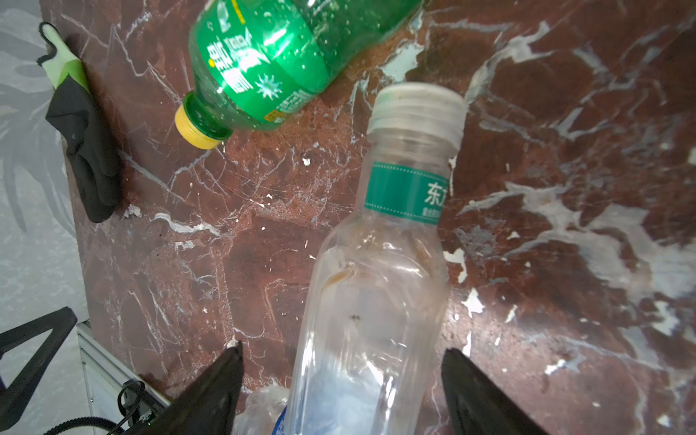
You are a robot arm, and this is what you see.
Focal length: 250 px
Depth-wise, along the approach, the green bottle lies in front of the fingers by 6.3 centimeters.
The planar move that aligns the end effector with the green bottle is 2.8 centimeters left and 10.1 centimeters up.
